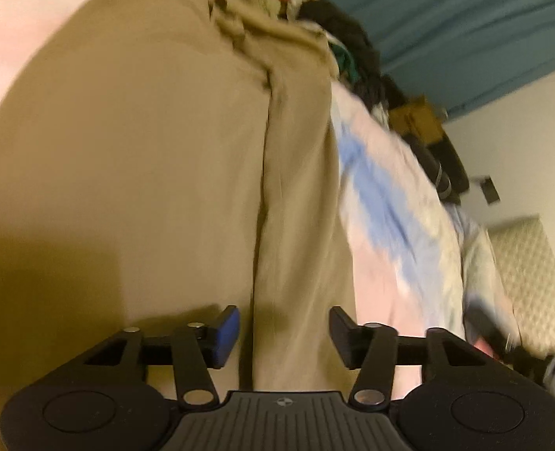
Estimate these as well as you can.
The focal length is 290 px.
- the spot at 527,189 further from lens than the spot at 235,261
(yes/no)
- Yes
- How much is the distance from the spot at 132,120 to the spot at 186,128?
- ~1.7 inches
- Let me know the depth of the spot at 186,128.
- ~8.0 inches
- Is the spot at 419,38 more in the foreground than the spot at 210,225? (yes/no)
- No
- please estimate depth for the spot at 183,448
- ~1.7 inches
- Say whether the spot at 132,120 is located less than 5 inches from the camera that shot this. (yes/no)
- No
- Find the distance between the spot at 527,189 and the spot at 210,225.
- ~75.5 inches
